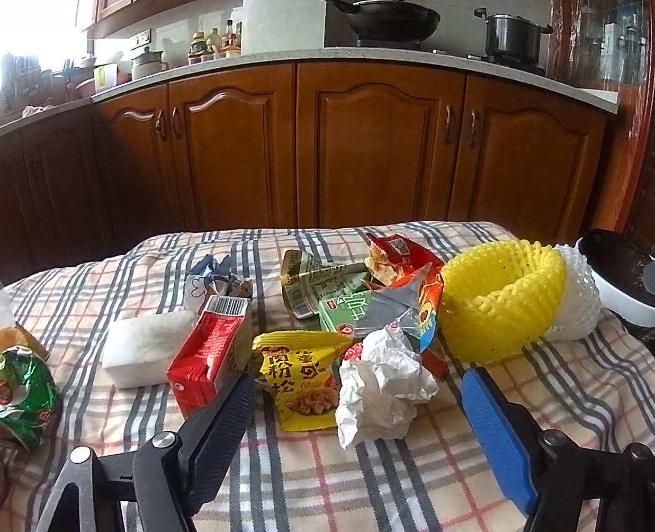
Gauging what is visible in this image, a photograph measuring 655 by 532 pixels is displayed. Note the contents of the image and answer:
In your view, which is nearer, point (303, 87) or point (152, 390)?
point (152, 390)

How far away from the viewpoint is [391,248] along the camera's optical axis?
10.12 inches

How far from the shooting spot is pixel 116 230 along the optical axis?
1222 mm

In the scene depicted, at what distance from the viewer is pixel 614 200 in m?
0.685

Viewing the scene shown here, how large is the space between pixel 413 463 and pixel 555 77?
149.6cm

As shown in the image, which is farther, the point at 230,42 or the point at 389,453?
the point at 230,42

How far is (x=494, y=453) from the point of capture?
2.89 inches

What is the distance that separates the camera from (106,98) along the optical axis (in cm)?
94.7

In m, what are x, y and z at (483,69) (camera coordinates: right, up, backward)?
(0.393, 0.530, -0.700)

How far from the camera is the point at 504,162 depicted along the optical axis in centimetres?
83.1

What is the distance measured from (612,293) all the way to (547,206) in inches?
27.35

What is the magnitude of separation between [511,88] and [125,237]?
151.3cm

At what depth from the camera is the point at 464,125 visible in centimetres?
81.1

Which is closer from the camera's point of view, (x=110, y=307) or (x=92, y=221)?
(x=110, y=307)

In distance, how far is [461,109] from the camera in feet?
2.597

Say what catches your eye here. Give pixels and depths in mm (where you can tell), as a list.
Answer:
- plaid tablecloth (355, 506): 160 mm
- white foam net (575, 300)
- yellow snack packet (296, 379): 198 mm
- white foam block (143, 348): 237 mm
- crumpled white paper (382, 390): 164 mm
- red carton (209, 363): 198 mm

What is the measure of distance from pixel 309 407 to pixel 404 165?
823 millimetres

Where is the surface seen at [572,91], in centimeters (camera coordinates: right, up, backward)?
(65.8, 50.6, -64.5)
